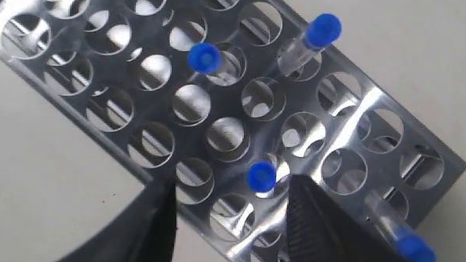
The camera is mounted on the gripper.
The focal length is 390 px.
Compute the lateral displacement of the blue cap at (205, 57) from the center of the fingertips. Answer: 11 mm left
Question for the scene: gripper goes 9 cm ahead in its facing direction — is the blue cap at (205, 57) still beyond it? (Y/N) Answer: N
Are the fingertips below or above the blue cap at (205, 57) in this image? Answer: below
